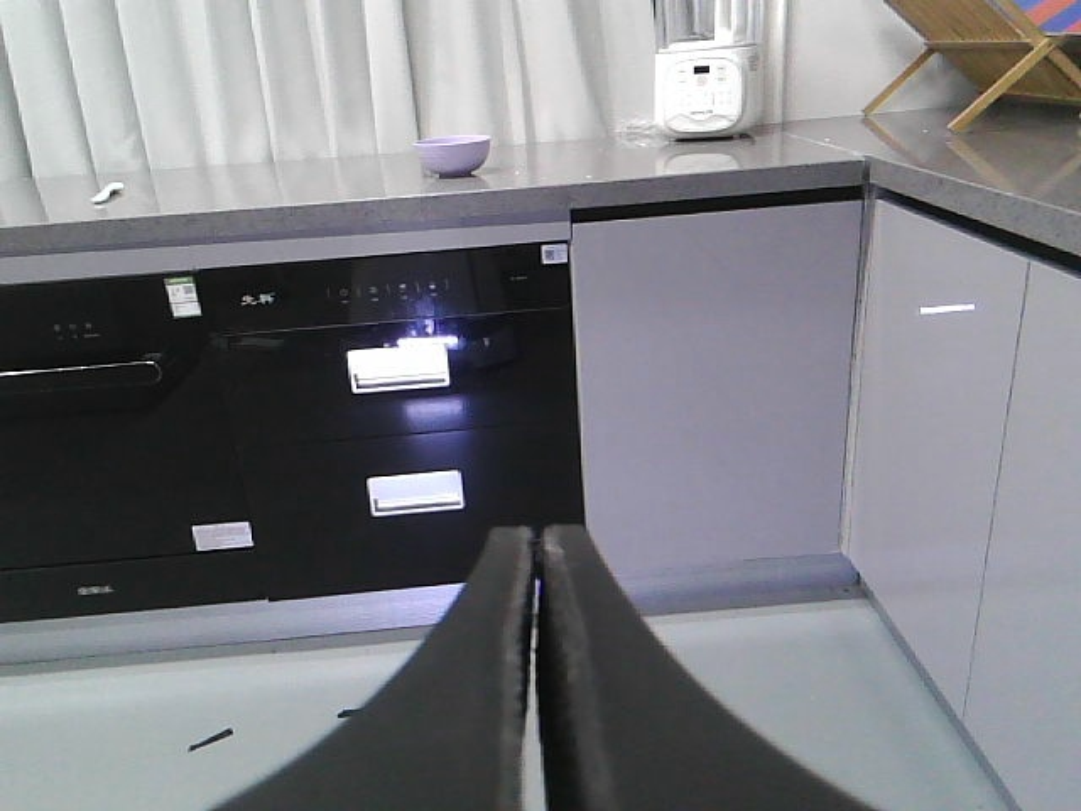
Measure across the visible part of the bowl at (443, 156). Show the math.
Physical size ≈ 11.7 cm
Opposite edges: (419, 156), (487, 156)
Apparent size = 487 − 419 = 68 px
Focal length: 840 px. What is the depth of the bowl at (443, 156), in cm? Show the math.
Distance = focal length × physical size / apparent size = 840 × 11.7 / 68 = 144.5 cm
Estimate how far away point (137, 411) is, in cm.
138.9
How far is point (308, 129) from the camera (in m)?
1.795
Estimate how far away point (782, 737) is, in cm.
129.6
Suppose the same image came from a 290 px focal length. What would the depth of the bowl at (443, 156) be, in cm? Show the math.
Distance = focal length × physical size / apparent size = 290 × 11.7 / 68 = 49.9 cm
